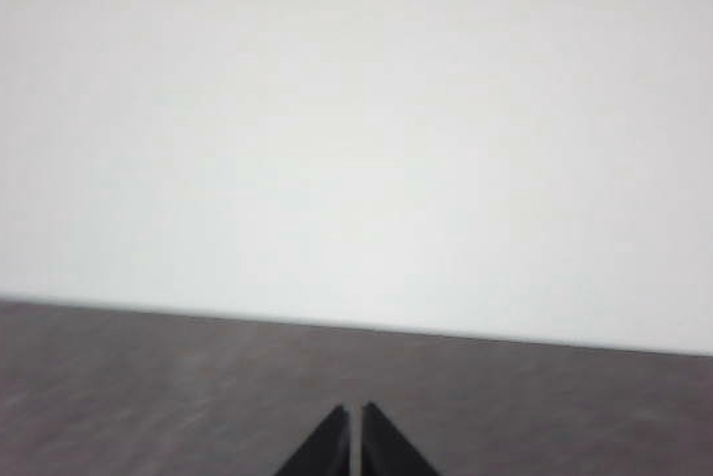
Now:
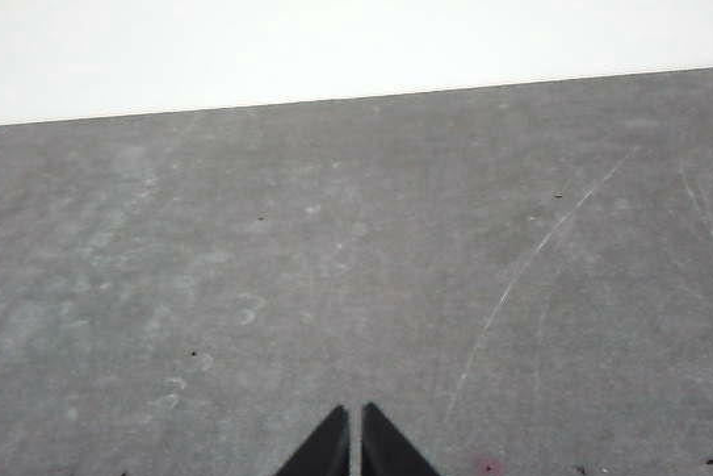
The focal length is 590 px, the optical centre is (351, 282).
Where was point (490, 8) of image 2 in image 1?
[520, 279]
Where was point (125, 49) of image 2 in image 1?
[201, 262]
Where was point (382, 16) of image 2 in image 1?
[426, 270]
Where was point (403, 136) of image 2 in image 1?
[432, 386]
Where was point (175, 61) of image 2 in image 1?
[241, 277]
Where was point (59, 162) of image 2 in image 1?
[124, 360]
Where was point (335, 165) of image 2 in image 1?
hidden
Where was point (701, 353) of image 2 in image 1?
out of view
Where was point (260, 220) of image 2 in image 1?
hidden
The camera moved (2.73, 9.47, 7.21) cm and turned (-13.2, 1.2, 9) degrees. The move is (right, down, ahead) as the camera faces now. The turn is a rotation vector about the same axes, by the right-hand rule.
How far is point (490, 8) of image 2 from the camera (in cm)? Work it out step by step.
In image 1: (520, 279)
Lens distortion: small
Corrected for the turn = (520, 279) rotated by (13.2, -1.2, -9) degrees = (499, 115)
Shift in y = 115 - 8 = 107 px
Pixels from centre = 115 - 282 = -167 px
Depth = (focal length * move down - pixels from centre * move ahead) / shift = (590 * 9.47 - (-167) * 7.21) / 107 = (5587.3 - (-1204.07)) / 107 = 6791.37 / 107 = 63.5 cm
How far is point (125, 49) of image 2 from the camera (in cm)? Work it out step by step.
In image 1: (201, 262)
Lens distortion: small
Corrected for the turn = (201, 262) rotated by (13.2, -1.2, -9) degrees = (171, 149)
Shift in y = 149 - 49 = 100 px
Pixels from centre = 149 - 282 = -133 px
Depth = (focal length * move down - pixels from centre * move ahead) / shift = (590 * 9.47 - (-133) * 7.21) / 100 = (5587.3 - (-958.93)) / 100 = 6546.23 / 100 = 65.5 cm
